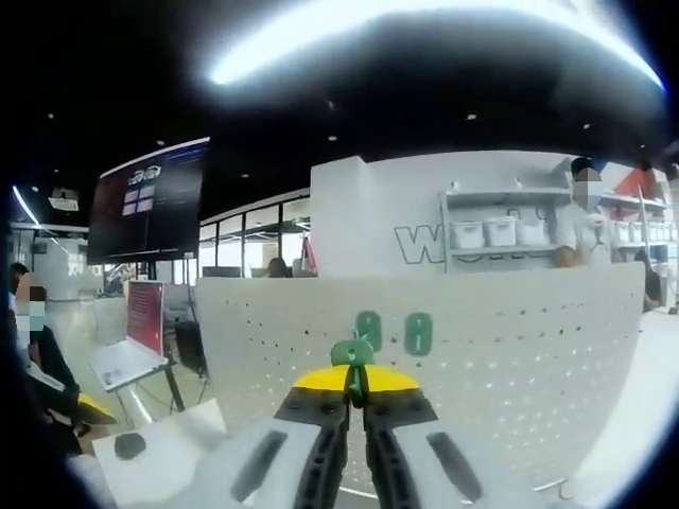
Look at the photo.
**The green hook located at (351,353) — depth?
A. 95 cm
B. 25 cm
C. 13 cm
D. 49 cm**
C.

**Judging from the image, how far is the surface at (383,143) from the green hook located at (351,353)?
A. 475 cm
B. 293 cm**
B.

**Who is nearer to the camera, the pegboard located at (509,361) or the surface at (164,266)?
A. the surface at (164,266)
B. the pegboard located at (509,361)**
B.

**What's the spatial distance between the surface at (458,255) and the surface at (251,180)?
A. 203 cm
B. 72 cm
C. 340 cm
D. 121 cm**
C.

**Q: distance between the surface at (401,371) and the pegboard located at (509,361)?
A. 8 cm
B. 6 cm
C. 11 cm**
C.

